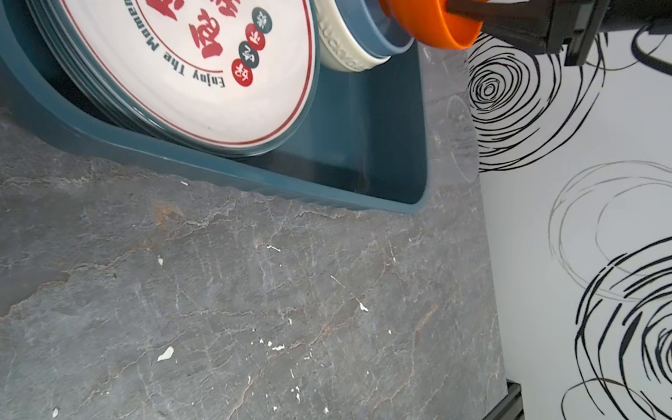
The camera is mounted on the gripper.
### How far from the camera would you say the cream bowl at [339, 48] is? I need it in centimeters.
approx. 32.6 cm

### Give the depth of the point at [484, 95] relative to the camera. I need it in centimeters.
approx. 81.2 cm

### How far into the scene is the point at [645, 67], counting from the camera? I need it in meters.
approx. 0.685 m

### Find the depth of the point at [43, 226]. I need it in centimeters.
approx. 17.0 cm

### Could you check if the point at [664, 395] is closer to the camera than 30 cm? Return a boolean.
false

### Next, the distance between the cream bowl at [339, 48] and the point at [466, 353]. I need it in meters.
approx. 0.449 m

